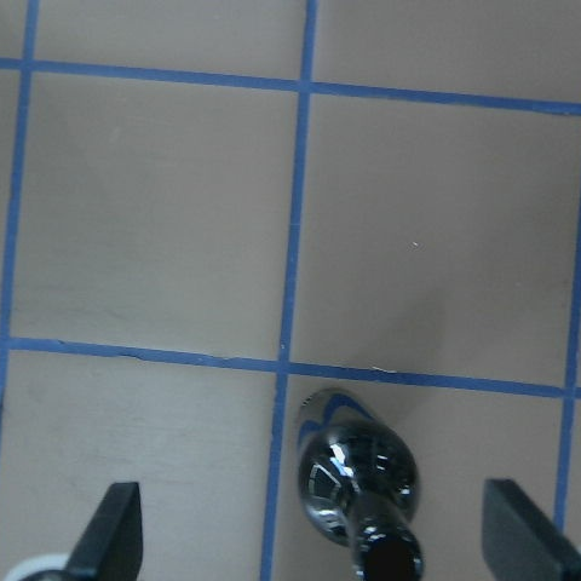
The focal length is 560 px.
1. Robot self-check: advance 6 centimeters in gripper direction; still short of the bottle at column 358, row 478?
Yes.
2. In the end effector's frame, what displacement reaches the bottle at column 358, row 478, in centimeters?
The gripper should go 3.9 centimeters right, 5.9 centimeters down and 14.0 centimeters forward.
